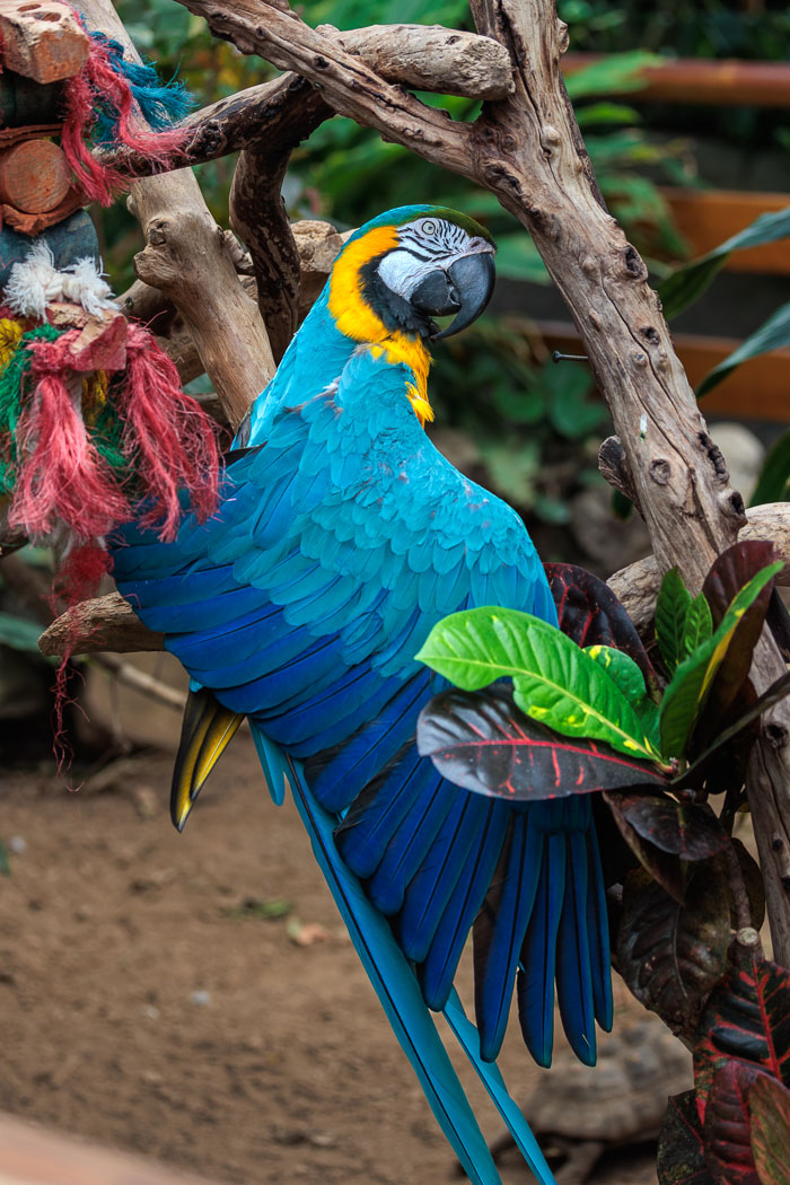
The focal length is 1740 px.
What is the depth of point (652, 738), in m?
1.263
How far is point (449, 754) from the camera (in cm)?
113.7
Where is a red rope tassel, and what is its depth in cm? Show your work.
Pixel: (165, 435)
Endpoints: (132, 322), (174, 537)
Size in the image = sqrt((174 - 132)^2 + (537 - 322)^2) = 219 px
True size: about 15.4 cm
Distance = focal length * true size / size in the image = 1740 * 15.4 / 219 = 122.4 cm
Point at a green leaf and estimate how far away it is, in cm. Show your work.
Pixel: (535, 674)
Endpoints: (438, 622), (656, 755)
Size in the image = sqrt((656 - 438)^2 + (755 - 622)^2) = 255 px
True size: about 17.3 cm
Distance = focal length * true size / size in the image = 1740 * 17.3 / 255 = 118.0 cm
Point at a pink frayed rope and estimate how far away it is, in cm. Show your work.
Pixel: (128, 125)
Endpoints: (91, 38), (123, 186)
Size in the image = sqrt((123 - 91)^2 + (186 - 38)^2) = 151 px
True size: about 10.7 cm
Distance = focal length * true size / size in the image = 1740 * 10.7 / 151 = 123.3 cm
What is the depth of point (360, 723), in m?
1.246
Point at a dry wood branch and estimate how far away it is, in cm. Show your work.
Pixel: (272, 217)
Endpoints: (275, 359), (298, 79)
Size in the image = sqrt((298 - 275)^2 + (359 - 79)^2) = 281 px
True size: about 23.9 cm
Distance = focal length * true size / size in the image = 1740 * 23.9 / 281 = 148.0 cm
